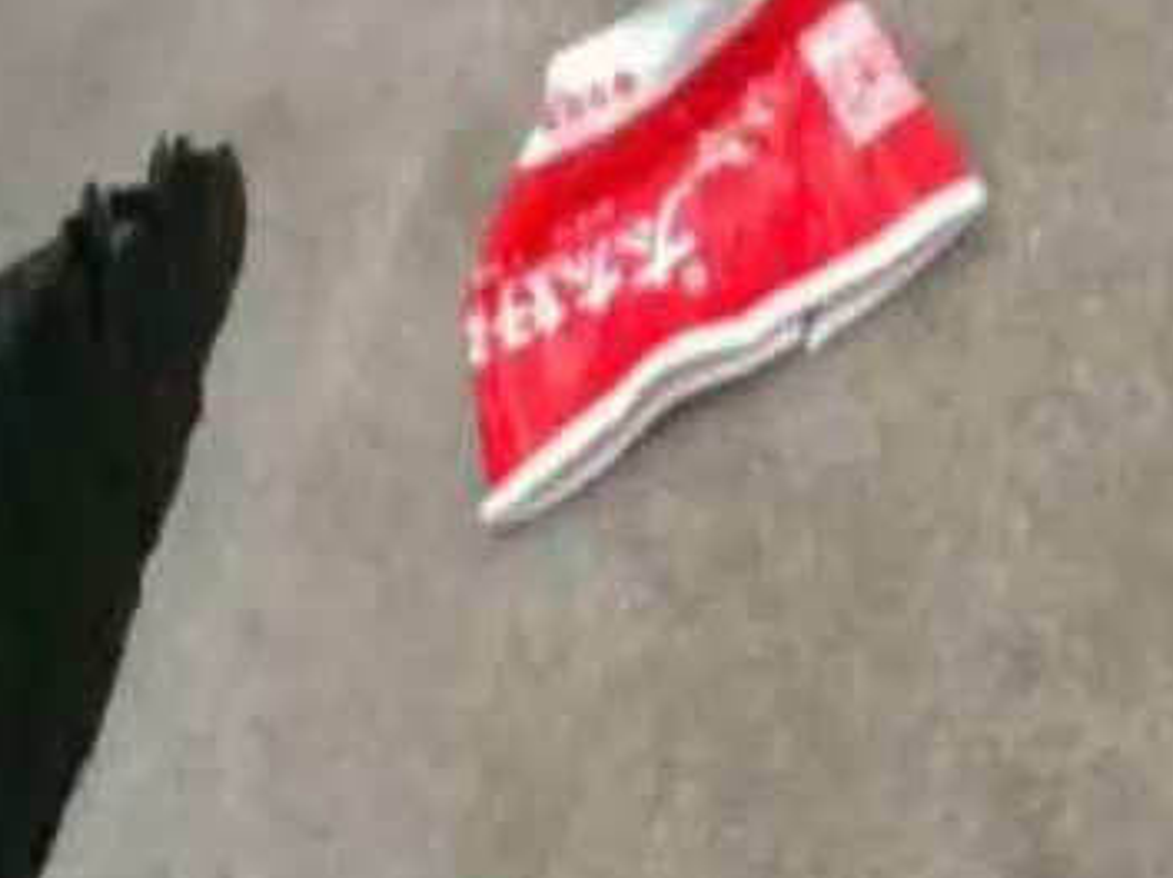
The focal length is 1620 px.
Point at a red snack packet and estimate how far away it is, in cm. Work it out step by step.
Location: (736, 181)
Endpoints: (467, 331), (904, 71)
Span in pixels = √((904 − 467)² + (331 − 71)²) = 508 px
True span ≈ 15.2 cm
Distance = focal length × true span / span in pixels = 1620 × 15.2 / 508 = 48.5 cm
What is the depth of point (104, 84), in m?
0.704
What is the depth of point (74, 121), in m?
0.694
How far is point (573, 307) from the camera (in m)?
0.512
